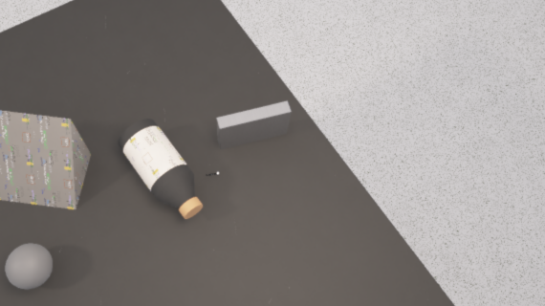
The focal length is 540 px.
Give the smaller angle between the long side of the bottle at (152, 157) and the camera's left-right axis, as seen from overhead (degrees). approx. 52 deg
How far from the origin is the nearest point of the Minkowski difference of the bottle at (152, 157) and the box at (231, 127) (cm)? approx. 5.9 centimetres
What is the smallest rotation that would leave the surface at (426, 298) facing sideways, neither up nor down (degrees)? approx. 90 deg
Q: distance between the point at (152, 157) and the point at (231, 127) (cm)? approx. 11.5 centimetres
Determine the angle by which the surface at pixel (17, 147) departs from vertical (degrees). approx. 37 deg
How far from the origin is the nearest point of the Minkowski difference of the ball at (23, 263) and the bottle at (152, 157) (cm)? approx. 15.1 centimetres
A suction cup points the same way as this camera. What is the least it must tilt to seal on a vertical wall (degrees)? approx. 66 deg
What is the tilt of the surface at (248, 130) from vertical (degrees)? approx. 0 deg
